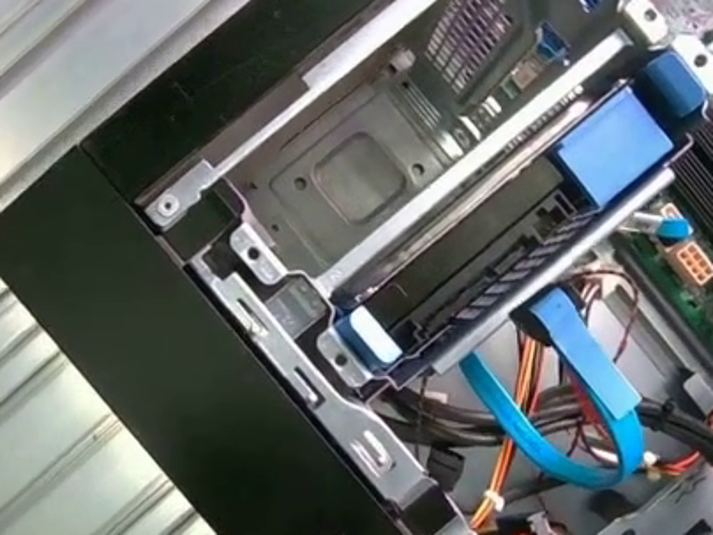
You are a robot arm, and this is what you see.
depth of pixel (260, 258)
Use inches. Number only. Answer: 7.4
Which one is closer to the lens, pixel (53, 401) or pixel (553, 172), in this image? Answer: pixel (553, 172)
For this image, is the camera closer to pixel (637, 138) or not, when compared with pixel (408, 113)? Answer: yes
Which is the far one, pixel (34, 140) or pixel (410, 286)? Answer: pixel (34, 140)
